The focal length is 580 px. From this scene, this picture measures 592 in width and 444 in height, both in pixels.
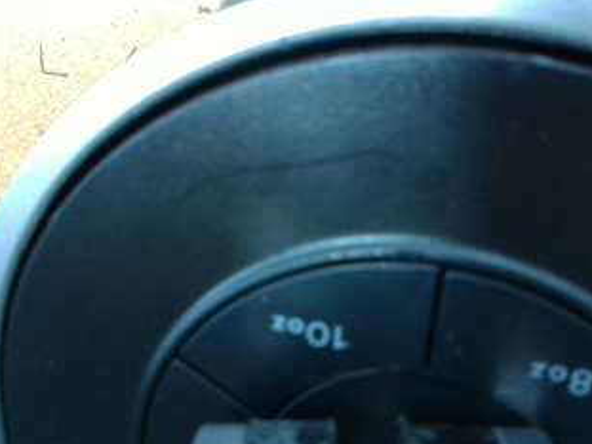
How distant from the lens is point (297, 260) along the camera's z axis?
0.062 meters

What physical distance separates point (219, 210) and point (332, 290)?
15 millimetres

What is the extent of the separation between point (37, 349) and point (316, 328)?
37 mm

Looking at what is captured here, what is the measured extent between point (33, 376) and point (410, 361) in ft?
0.158

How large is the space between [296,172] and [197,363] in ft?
0.086

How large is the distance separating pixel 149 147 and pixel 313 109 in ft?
0.059

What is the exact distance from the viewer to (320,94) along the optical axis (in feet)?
0.182

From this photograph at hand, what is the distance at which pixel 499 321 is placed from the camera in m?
0.058

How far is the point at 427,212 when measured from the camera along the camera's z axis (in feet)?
0.187

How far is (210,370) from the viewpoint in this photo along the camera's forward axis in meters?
0.068

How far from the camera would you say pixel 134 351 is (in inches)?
2.78

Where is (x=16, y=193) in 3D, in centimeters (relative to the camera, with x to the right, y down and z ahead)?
(-3.2, -0.3, 6.8)

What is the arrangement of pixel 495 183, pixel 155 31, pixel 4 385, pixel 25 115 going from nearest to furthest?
pixel 495 183 < pixel 4 385 < pixel 155 31 < pixel 25 115

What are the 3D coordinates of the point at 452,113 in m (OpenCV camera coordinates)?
(0.014, -0.010, 0.053)

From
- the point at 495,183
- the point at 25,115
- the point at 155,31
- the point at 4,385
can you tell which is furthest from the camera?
the point at 25,115

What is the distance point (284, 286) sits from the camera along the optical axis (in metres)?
0.062

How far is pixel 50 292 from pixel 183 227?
20 millimetres

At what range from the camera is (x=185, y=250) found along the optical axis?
0.064 metres

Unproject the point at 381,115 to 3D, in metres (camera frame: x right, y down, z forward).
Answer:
(0.008, -0.010, 0.055)

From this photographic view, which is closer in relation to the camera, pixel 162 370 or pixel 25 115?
pixel 162 370

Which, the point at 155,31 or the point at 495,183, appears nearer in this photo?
the point at 495,183

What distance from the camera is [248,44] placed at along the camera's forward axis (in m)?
0.056
